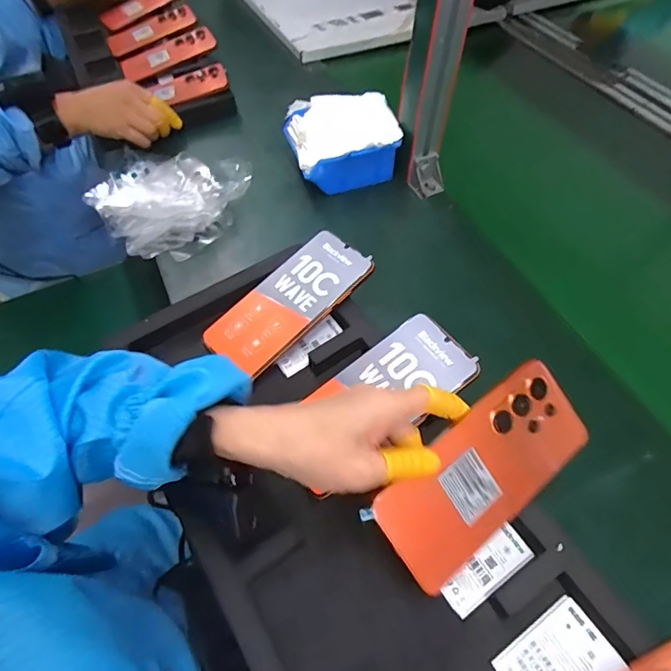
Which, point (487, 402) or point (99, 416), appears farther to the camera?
point (487, 402)

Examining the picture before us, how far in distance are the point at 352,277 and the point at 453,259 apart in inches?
7.45

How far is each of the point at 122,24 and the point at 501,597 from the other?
106.0cm

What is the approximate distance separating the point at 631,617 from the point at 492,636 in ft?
0.322

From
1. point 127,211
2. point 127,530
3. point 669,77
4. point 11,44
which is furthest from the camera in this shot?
point 669,77

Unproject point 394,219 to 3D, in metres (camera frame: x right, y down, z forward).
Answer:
(0.079, -0.157, 0.608)

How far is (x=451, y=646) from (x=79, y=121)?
0.715m

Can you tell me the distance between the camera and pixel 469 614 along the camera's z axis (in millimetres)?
325

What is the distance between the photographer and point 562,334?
508 millimetres

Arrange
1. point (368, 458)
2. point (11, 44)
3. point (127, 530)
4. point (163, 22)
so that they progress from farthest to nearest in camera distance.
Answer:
1. point (163, 22)
2. point (11, 44)
3. point (127, 530)
4. point (368, 458)

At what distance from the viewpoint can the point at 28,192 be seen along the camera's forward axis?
0.739m

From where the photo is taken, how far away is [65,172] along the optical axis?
2.393 feet

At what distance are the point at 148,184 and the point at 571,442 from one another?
570 millimetres

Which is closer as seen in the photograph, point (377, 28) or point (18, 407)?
point (18, 407)

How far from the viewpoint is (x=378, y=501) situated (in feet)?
0.985

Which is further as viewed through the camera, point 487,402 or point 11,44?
point 11,44

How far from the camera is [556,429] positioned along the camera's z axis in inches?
13.77

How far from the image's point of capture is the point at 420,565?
0.306m

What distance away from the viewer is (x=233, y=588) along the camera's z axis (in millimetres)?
313

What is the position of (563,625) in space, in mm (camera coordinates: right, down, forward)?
(154, 195, 322)

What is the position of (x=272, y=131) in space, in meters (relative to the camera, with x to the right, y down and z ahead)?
(-0.102, -0.329, 0.713)

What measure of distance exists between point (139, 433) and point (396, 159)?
0.477 meters

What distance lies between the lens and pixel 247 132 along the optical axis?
2.301 ft
